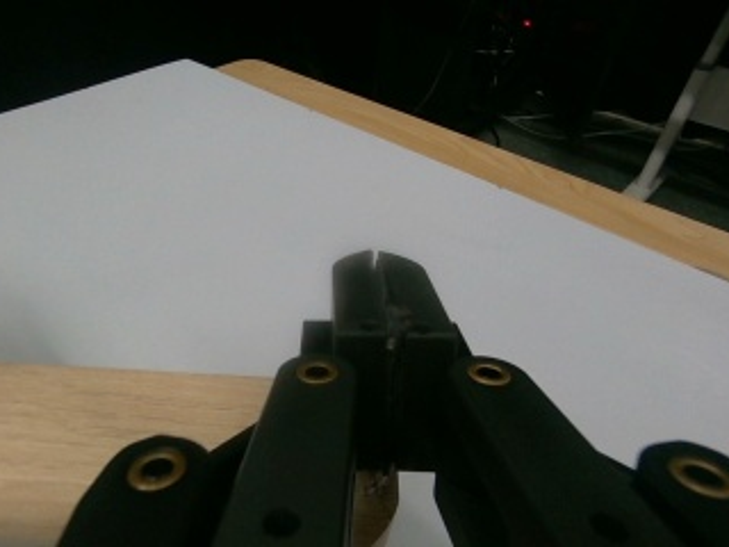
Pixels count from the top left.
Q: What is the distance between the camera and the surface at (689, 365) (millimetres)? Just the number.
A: 272
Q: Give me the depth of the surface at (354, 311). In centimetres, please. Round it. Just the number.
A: 9
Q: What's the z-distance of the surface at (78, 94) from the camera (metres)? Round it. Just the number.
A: 0.47
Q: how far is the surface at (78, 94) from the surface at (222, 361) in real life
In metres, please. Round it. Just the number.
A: 0.38
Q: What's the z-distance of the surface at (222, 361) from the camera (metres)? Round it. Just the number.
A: 0.25
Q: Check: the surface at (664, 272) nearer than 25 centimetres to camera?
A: no
